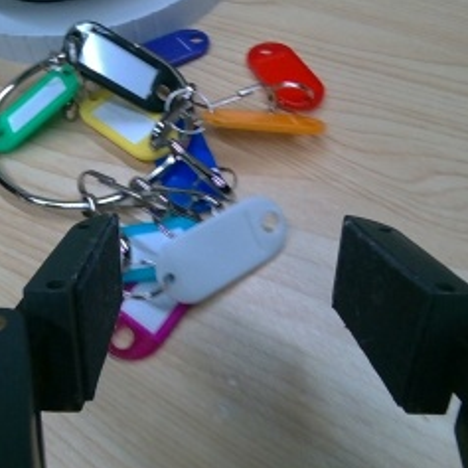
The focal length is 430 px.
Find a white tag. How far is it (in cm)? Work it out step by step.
Location: (232, 243)
Edge pixels: (164, 283), (281, 213)
Size in pixels = sqrt((281 - 164)**2 + (283 - 213)**2) = 136 px
Physical size ~ 4.7 cm
Depth = focal length * physical size / size in pixels = 430 * 4.7 / 136 = 14.9 cm
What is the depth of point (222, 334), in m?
0.14
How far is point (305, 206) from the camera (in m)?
0.16
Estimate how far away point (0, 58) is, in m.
0.21
